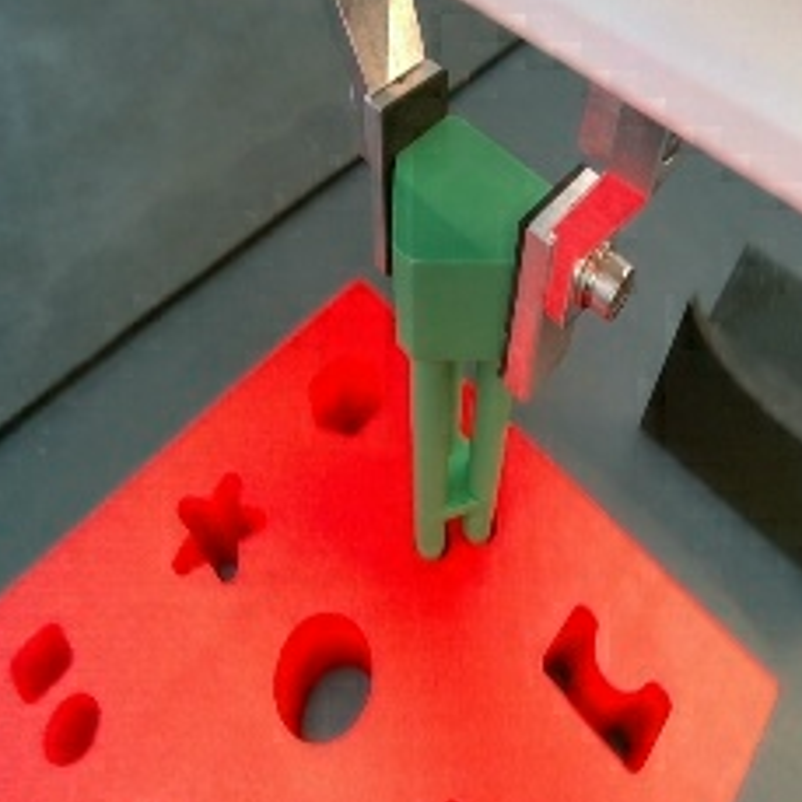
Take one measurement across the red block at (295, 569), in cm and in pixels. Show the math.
Physical size ≈ 24.6 cm
Edges: (29, 569), (660, 569)
Apparent size = 660 - 29 = 631 px
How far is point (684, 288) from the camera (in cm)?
34.9
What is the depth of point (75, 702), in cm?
19.5
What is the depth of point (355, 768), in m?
0.181
